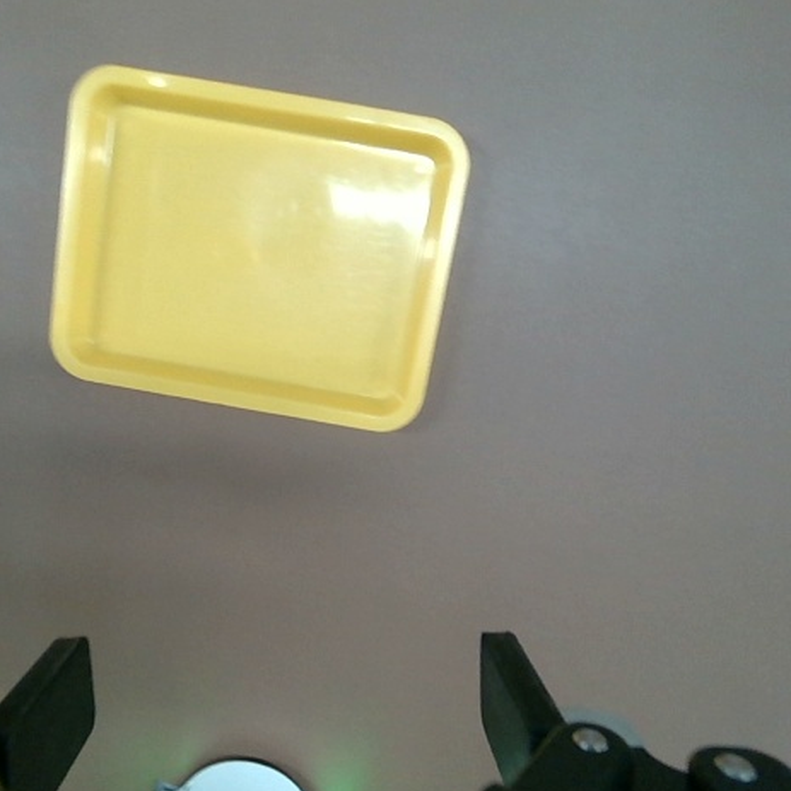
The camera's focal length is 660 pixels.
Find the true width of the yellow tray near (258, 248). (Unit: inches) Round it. 13
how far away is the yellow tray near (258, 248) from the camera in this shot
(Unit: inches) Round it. 23
